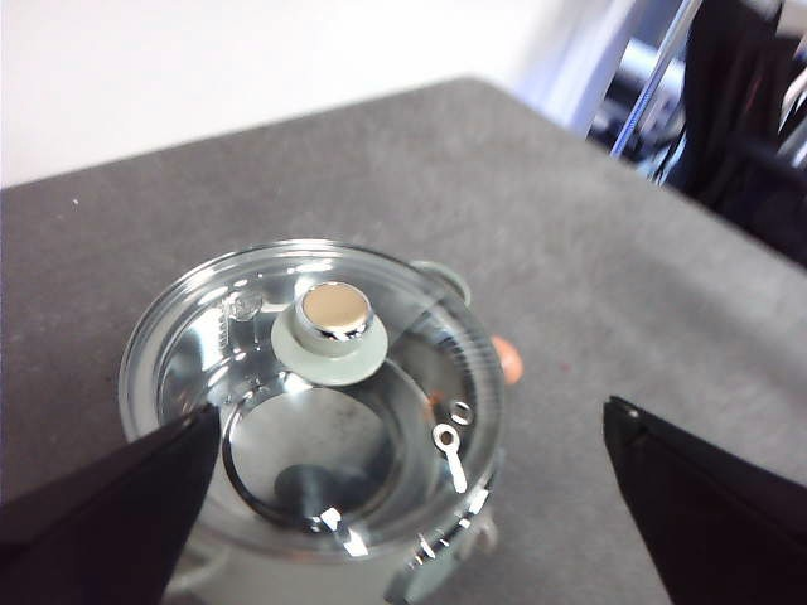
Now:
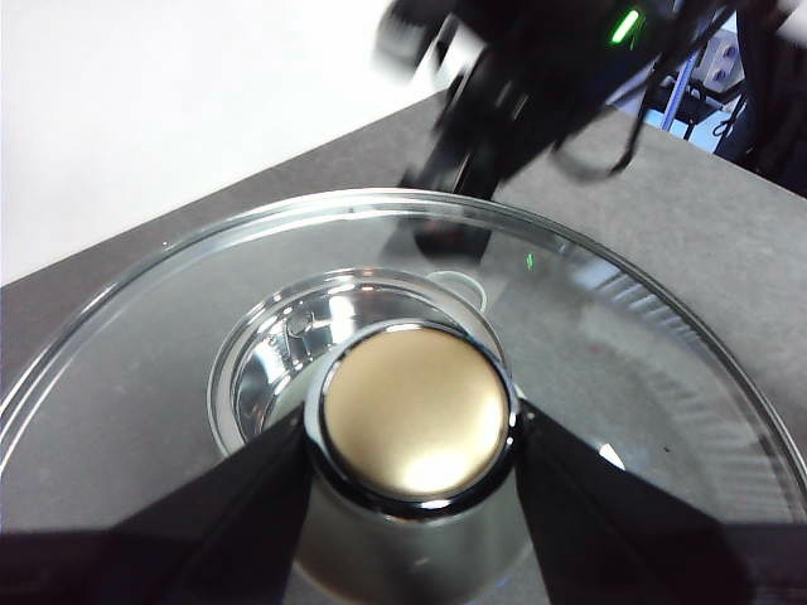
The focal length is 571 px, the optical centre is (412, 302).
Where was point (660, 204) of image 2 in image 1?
[622, 228]
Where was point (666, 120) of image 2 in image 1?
[614, 154]
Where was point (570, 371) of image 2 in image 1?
[538, 389]
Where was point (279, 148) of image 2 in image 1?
[225, 116]
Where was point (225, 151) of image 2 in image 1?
[162, 109]
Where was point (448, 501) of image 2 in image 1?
moved
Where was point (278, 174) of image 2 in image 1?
[220, 145]
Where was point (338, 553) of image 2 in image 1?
moved
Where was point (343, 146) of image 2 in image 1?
[297, 127]
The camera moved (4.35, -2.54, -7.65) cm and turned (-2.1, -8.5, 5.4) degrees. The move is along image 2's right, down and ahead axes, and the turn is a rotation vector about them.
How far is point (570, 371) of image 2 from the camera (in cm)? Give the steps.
Same point in image 1: (538, 389)
Lens distortion: small
Corrected for the turn = (538, 389) rotated by (2.1, 8.5, -5.4) degrees = (637, 354)
Shift in x = 637 - 570 = 67 px
Pixels from centre = 637 - 412 = 225 px
Depth = (focal length * move right - pixels from centre * move ahead) / shift = (571 * 4.35 - 225 * (-7.65)) / 67 = (2483.85 - (-1721.25)) / 67 = 4205.1 / 67 = 62.8 cm
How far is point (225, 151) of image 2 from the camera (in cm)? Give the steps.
Same point in image 1: (162, 109)
Lens distortion: small
Corrected for the turn = (162, 109) rotated by (2.1, 8.5, -5.4) degrees = (238, 116)
Shift in y = 116 - 151 = -35 px
Pixels from centre = 116 - 302 = -186 px
Depth = (focal length * move down - pixels from centre * move ahead) / shift = (571 * (-2.54) - (-186) * (-7.65)) / (-35) = (-1450.34 - 1422.9) / (-35) = -2873.24 / (-35) = 82.1 cm
